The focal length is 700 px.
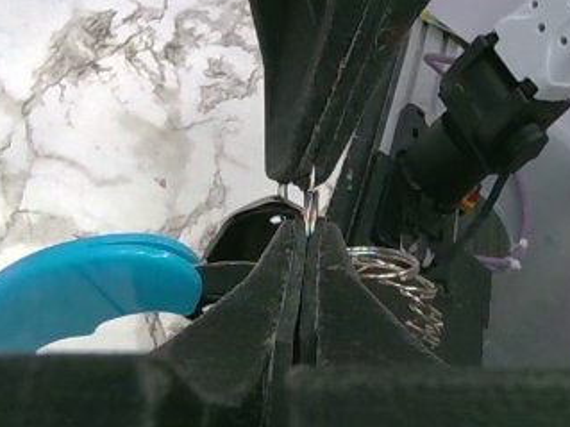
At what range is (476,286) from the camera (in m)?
0.550

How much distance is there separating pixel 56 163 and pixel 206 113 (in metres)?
0.128

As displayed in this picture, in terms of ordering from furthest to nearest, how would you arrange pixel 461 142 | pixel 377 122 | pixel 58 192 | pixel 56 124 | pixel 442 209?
pixel 377 122 → pixel 442 209 → pixel 461 142 → pixel 56 124 → pixel 58 192

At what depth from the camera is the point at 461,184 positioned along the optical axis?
1.828 feet

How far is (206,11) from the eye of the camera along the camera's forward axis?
0.575m

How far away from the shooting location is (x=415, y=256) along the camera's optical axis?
51.4 cm

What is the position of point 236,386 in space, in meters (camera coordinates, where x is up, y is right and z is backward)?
(-0.016, -0.004, -0.068)

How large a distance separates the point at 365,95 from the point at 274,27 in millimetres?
33

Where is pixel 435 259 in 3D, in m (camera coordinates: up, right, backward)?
(-0.035, 0.115, -0.533)

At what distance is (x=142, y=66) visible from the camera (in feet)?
1.612

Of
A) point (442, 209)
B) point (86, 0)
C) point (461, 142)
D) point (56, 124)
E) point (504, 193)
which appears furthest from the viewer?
point (504, 193)

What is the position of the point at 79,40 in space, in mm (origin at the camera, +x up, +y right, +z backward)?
(117, -138, -473)

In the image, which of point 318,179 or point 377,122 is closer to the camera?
point 318,179

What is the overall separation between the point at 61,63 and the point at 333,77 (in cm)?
35.1

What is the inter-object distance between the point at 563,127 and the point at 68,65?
2.015ft

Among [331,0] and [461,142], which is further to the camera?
[461,142]

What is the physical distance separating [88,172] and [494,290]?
332 mm

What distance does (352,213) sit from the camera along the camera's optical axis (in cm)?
52.9

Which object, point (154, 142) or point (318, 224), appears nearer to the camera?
point (318, 224)

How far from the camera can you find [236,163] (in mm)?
488

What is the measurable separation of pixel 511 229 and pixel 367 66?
53.5 centimetres

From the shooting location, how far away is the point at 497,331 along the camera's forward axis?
53.5 cm

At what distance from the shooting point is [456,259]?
0.555 m
